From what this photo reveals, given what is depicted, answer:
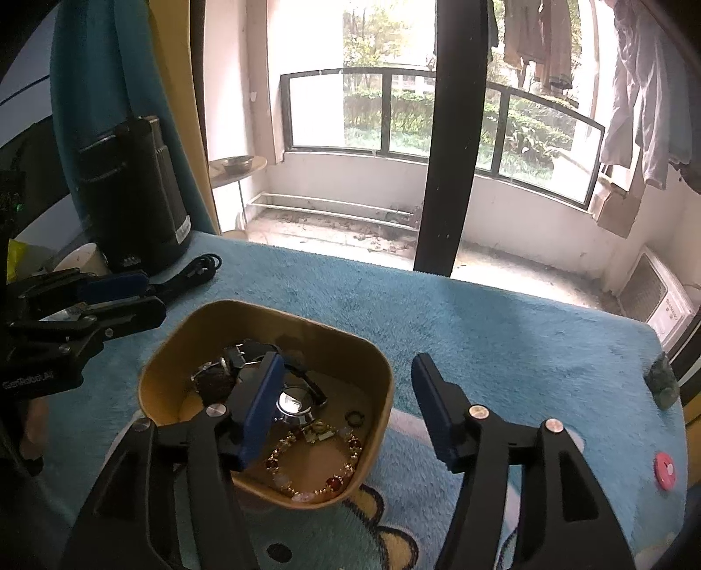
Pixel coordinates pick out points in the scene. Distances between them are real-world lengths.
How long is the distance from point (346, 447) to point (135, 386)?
20.1 cm

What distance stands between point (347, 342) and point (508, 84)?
172.1 centimetres

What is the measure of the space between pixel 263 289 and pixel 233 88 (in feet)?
5.745

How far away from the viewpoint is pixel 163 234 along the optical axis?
0.825 feet

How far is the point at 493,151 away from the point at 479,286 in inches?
59.72

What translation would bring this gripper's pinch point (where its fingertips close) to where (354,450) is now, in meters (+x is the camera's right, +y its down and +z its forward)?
(0.003, 0.061, 0.015)

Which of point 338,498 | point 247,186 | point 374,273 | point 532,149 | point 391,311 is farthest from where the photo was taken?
point 247,186

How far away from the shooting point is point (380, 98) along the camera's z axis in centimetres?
134.7

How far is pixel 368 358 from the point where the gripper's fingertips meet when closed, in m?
0.039

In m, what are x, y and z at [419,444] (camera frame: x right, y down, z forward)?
(0.049, 0.105, 0.158)

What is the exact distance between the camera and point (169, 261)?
0.317 m

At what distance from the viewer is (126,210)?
0.767 feet

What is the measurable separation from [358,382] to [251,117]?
6.499 feet

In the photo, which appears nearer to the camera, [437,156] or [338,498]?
[338,498]

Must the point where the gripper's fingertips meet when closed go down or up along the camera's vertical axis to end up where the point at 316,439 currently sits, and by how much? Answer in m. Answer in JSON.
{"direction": "down", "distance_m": 0.061}

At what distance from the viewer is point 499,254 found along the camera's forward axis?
1.589 metres

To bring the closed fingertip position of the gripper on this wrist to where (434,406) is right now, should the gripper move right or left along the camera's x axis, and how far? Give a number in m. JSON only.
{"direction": "right", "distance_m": 0.029}

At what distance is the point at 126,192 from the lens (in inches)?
8.58

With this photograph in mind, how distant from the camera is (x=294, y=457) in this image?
5.77 inches

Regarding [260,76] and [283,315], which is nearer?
[283,315]

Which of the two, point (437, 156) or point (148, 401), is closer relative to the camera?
point (148, 401)

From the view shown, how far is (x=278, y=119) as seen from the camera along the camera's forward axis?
158.0 centimetres

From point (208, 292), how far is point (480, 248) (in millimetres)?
1736

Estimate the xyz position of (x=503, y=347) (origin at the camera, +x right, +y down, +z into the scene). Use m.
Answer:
(0.141, 0.052, 0.213)

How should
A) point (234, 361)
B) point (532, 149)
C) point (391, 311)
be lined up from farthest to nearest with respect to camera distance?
point (532, 149) → point (391, 311) → point (234, 361)

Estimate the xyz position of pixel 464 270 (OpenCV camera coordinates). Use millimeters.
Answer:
(683, -121, 1479)

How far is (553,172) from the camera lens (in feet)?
3.970
